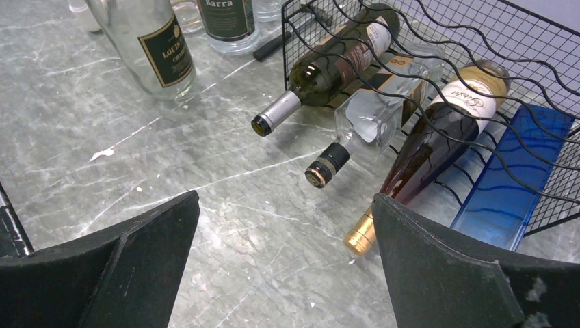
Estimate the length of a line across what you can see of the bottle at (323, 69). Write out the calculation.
True span ≈ 6.9 cm
Edges: (309, 52), (341, 90)
Span in pixels = √((341 − 309)² + (90 − 52)²) = 50 px
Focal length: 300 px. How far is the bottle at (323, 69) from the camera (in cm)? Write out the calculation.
Distance from the camera = focal length × true span / span in pixels = 300 × 6.9 / 50 = 41.4 cm
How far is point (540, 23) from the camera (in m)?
0.428
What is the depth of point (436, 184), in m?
0.407
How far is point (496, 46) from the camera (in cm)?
48.6
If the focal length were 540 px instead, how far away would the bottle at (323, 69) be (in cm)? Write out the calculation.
Distance from the camera = focal length × true span / span in pixels = 540 × 6.9 / 50 = 74.5 cm
